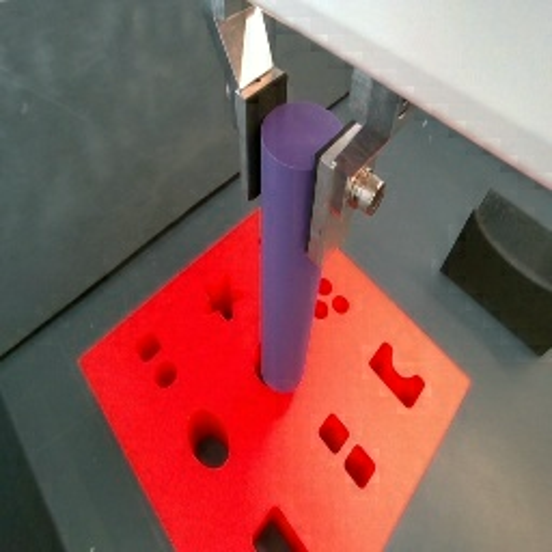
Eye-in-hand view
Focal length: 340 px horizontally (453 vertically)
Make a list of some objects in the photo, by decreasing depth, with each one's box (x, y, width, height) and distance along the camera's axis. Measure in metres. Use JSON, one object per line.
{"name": "black curved block", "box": [442, 192, 110, 164], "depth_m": 0.335}
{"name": "red board with holes", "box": [82, 213, 386, 339], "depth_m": 0.284}

